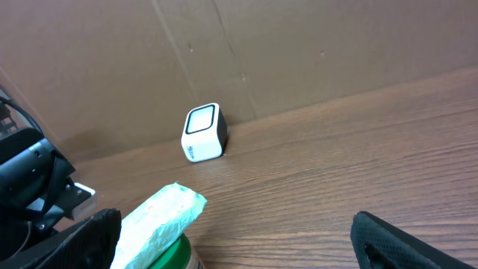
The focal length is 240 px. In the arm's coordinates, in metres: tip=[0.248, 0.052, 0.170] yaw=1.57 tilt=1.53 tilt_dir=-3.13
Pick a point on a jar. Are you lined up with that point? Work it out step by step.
Jar: at (180, 258)
Where the gripper would land if lowered vertically: below the picture
Gap right in the picture ~ -0.100 m
Gap up in the picture ~ 0.084 m
Picture right, in the arm's axes = (cos(yaw), sin(yaw)) = (cos(1.57), sin(1.57)) = (0.001, 1.000)
Picture up, in the arm's axes = (-sin(yaw), cos(yaw)) = (-1.000, 0.001)
Move = gap right * picture right + gap up * picture up = -0.100 * (0.001, 1.000) + 0.084 * (-1.000, 0.001) = (-0.084, -0.100) m
New position = tip + move = (0.248, 0.052) + (-0.084, -0.100) = (0.164, -0.048) m
Distance to move = sqrt((-0.084)**2 + (-0.100)**2) = 0.131 m
Lined up (within 0.02 m)? 0.131 >= 0.02, so no
